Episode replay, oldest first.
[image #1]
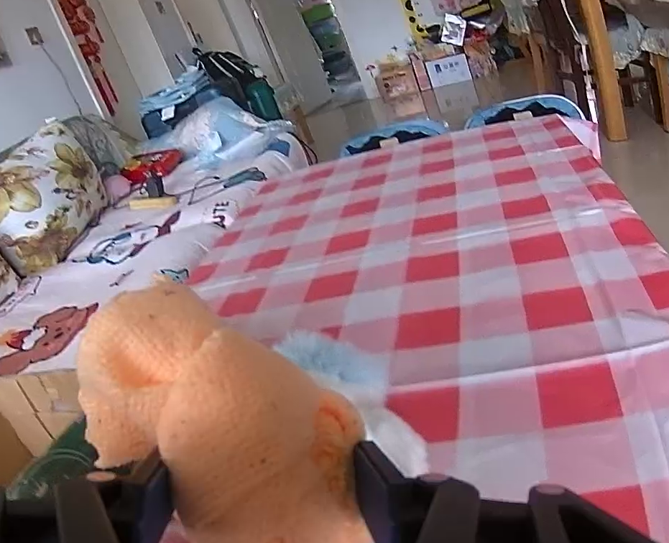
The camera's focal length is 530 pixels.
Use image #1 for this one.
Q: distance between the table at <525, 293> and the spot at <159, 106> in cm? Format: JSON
{"estimate_cm": 170.9}
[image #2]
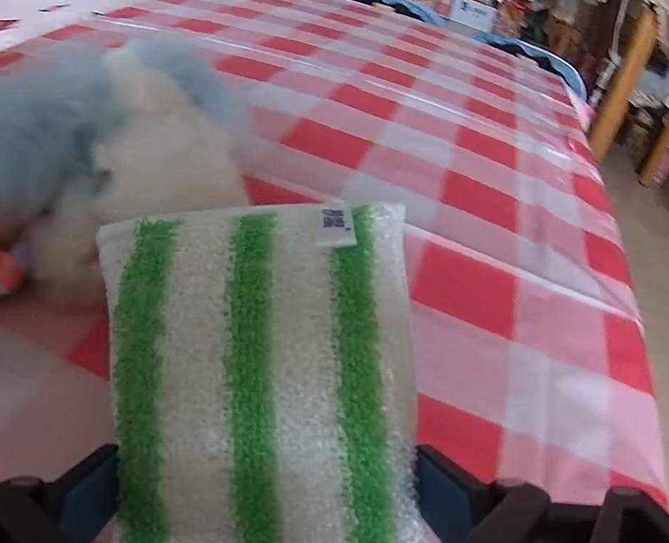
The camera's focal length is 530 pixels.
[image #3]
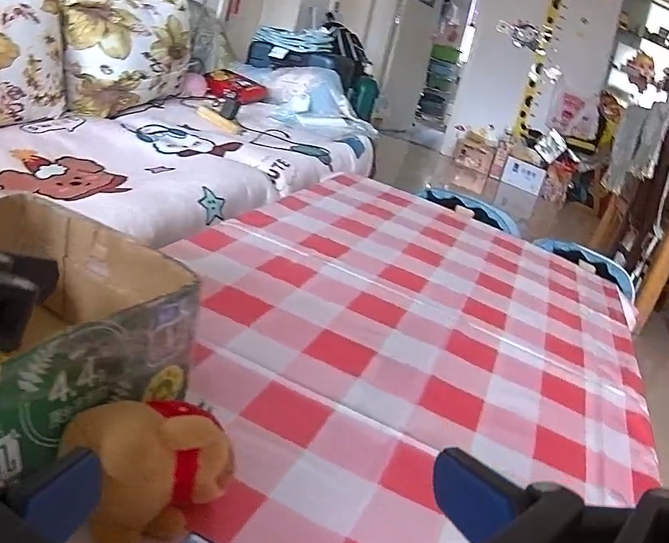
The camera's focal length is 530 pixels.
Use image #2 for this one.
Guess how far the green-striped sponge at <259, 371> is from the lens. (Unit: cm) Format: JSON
{"estimate_cm": 12.4}
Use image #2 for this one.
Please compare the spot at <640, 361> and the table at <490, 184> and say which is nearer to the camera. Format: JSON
{"estimate": "spot at <640, 361>"}
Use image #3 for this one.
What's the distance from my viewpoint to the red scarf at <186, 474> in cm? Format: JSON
{"estimate_cm": 23.1}
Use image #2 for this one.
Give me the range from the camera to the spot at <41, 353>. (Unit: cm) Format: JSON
{"estimate_cm": 15.9}
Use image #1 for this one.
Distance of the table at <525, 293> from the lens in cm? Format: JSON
{"estimate_cm": 40.1}
